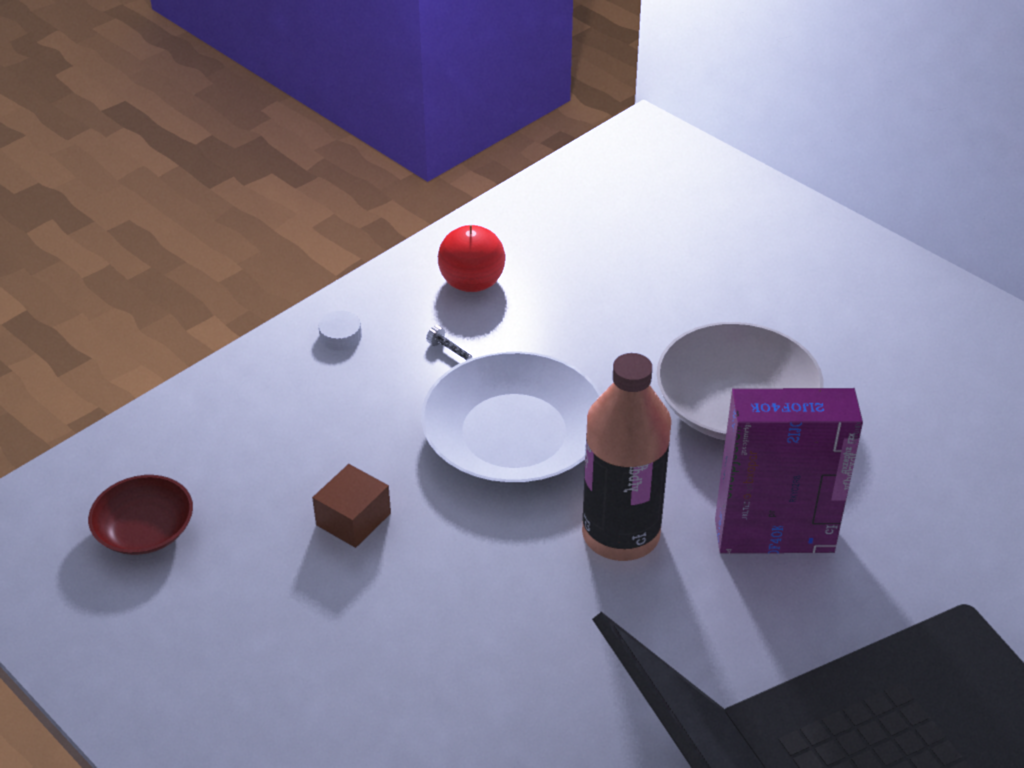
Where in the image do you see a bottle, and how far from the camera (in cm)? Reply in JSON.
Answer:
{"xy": [626, 463], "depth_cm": 120.5}

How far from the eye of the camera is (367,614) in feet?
4.09

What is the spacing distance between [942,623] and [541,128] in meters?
1.77

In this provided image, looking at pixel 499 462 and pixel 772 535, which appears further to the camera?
pixel 499 462

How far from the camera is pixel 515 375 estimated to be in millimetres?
1429

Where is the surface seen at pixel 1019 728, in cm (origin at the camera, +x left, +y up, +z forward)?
(-37.6, -25.5, 115.3)

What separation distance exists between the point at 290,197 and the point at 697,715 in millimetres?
1824

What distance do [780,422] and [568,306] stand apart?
14.96 inches

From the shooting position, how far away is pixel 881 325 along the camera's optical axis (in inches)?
58.94

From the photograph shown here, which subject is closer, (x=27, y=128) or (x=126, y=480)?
(x=126, y=480)

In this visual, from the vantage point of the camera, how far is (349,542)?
4.256 feet

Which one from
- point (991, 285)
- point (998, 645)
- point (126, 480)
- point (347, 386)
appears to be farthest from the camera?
point (991, 285)

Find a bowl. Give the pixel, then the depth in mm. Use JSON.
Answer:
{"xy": [140, 514], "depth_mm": 1319}

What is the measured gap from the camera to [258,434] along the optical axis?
1.39 m

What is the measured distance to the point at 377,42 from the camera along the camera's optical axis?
2.62 metres

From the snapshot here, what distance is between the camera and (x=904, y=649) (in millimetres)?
1206

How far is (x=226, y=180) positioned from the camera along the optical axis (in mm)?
2734

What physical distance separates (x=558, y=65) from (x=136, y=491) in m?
1.69

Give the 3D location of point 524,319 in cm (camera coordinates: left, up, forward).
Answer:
(-1.2, 6.2, 150.5)
